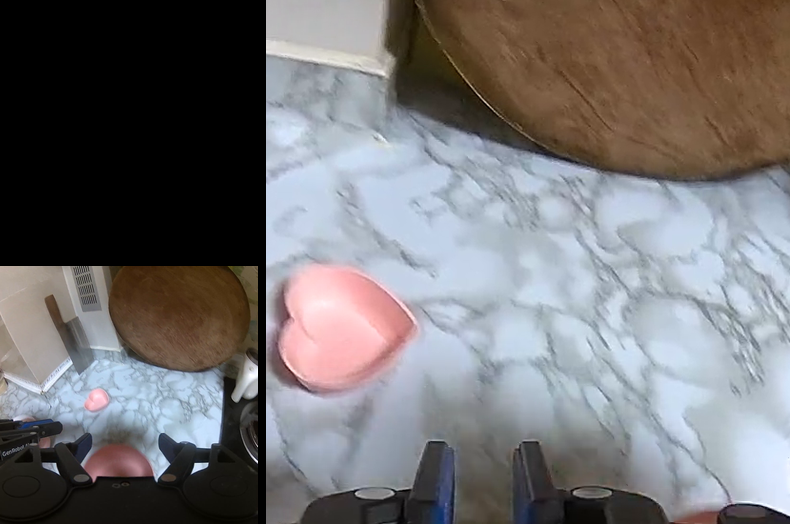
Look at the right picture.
Is the small heart dish located at (339,330) nearer to the camera than the surface at (784,375), or the other way round?
A. the surface at (784,375) B. the small heart dish located at (339,330)
B. the small heart dish located at (339,330)
Can you tell if the surface at (291,103) is more than 1 m away from the camera?
A. No B. Yes
A. No
I'd like the distance from the camera to the surface at (547,31).
A. 0.21 m B. 0.30 m C. 0.43 m
C. 0.43 m
